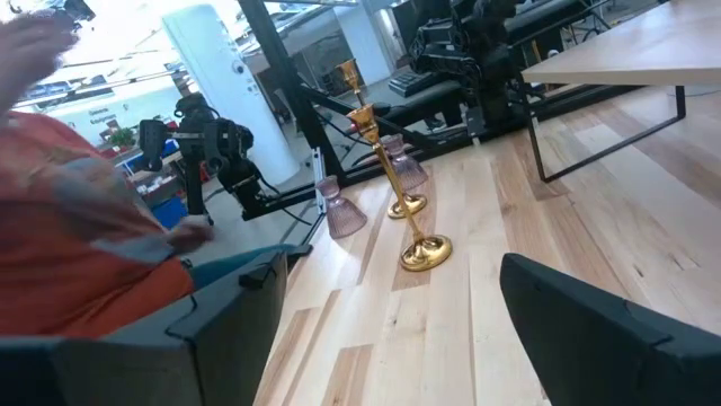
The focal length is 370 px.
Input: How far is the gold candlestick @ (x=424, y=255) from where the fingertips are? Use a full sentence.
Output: Measured from the fingertips, the gold candlestick @ (x=424, y=255) is 34.3 centimetres away.
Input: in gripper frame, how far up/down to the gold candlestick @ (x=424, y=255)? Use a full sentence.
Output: The gripper's vertical error to the gold candlestick @ (x=424, y=255), expressed in its own frame, is 15.9 centimetres down.
